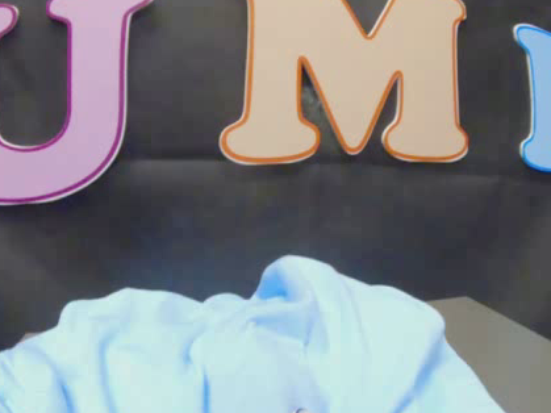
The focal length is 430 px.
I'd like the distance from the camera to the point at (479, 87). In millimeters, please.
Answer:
543 millimeters
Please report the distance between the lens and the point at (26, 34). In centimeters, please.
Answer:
41 centimeters
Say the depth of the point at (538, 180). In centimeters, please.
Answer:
60 centimeters
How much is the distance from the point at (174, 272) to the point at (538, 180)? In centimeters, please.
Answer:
56 centimeters
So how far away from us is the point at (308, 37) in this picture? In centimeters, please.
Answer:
46 centimeters
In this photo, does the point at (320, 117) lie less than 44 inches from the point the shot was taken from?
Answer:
yep
